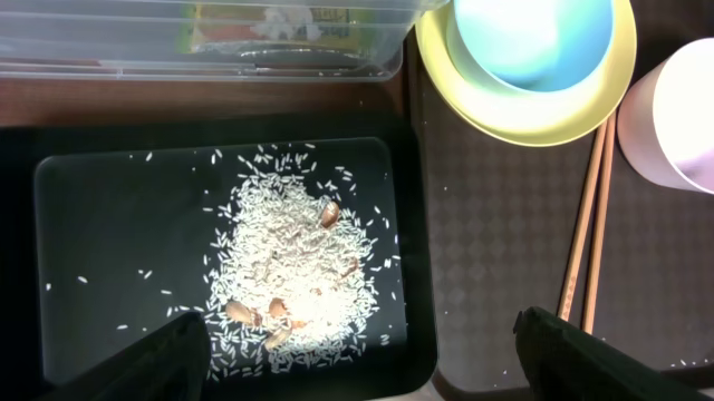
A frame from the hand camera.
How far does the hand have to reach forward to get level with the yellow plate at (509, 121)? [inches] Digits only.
8.6

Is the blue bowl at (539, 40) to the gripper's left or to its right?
right

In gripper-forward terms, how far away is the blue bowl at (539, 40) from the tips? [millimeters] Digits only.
258

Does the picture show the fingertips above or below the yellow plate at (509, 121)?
below

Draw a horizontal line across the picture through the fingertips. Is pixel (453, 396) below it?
yes

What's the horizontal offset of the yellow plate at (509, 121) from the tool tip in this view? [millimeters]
120 to the right

